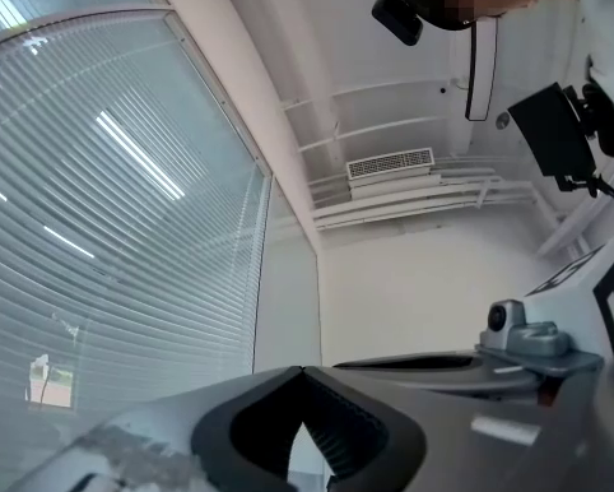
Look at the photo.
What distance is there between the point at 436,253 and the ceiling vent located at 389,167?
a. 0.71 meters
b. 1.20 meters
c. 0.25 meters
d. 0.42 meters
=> b. 1.20 meters
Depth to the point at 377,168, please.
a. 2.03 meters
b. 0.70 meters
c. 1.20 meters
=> a. 2.03 meters
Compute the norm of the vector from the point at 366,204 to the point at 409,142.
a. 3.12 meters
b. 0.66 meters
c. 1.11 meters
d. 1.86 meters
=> c. 1.11 meters
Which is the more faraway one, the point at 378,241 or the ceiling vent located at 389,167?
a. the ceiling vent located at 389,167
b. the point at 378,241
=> b. the point at 378,241
